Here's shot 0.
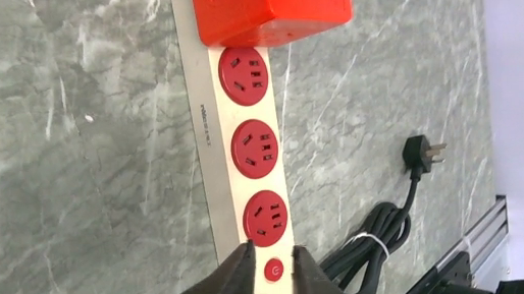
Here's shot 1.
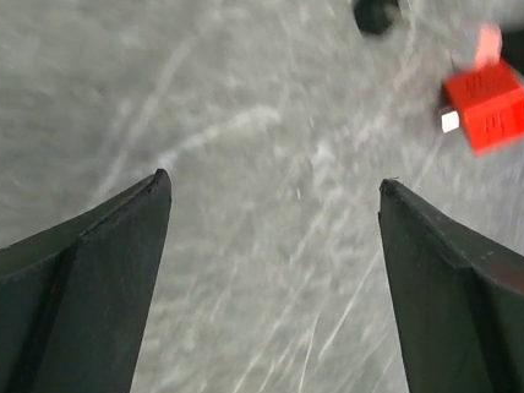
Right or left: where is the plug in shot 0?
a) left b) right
b
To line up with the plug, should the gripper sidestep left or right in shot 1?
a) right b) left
a
